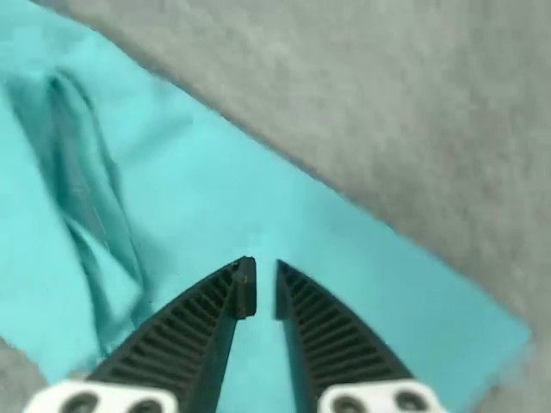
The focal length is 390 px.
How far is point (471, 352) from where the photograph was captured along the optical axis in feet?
0.680

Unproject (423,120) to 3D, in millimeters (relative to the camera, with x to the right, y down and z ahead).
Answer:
(67, -42, 187)

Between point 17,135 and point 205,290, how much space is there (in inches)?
4.55

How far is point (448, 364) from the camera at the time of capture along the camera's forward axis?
0.206 meters

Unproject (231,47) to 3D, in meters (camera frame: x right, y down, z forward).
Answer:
(-0.023, -0.071, 0.173)

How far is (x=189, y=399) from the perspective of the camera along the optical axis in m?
0.076

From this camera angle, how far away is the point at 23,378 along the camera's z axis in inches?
7.46

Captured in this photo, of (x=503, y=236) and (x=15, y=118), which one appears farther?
(x=503, y=236)

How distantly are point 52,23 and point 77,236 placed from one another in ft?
0.301

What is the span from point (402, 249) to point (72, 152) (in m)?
0.161

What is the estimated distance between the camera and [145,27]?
0.168 metres

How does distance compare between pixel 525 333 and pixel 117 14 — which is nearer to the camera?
pixel 117 14

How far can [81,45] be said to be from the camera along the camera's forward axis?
167mm

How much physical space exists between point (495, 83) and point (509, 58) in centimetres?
1.3

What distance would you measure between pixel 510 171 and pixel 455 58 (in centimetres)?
6.3

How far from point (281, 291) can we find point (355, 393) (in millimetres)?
49

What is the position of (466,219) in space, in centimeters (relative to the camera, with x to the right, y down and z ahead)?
(9.2, 0.7, 19.7)

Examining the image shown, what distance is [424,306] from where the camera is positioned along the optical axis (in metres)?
0.200

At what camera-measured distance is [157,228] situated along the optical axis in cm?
18.3

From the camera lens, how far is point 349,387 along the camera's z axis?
0.076 meters

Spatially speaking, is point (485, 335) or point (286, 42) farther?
point (485, 335)
